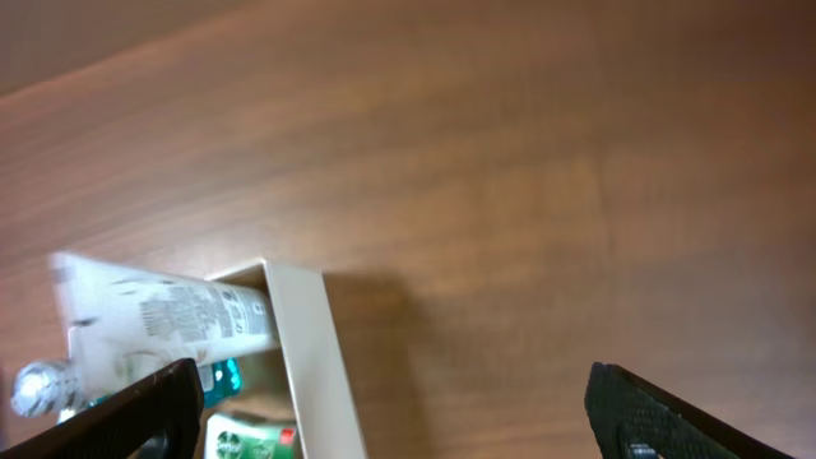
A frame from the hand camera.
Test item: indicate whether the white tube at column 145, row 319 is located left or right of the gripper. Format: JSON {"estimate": "left"}
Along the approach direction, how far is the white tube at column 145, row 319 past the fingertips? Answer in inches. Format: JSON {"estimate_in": 4.5}
